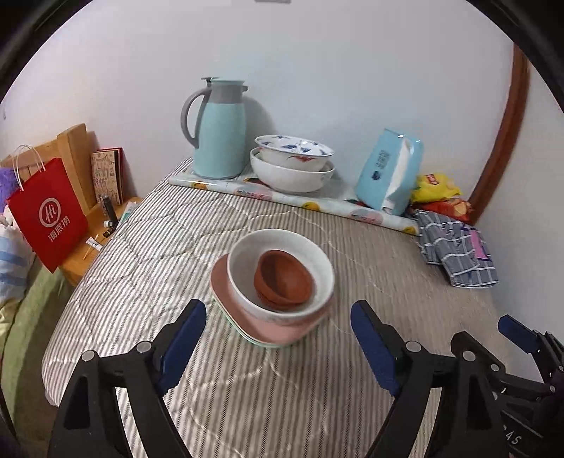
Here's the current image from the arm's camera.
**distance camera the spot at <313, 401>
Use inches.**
7.9 in

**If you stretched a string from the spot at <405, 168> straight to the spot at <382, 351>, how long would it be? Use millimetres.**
410 mm

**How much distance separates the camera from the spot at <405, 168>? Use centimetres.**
36.3 cm

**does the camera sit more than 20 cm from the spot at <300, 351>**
Yes

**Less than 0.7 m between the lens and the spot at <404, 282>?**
Yes

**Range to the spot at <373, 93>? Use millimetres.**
419 mm

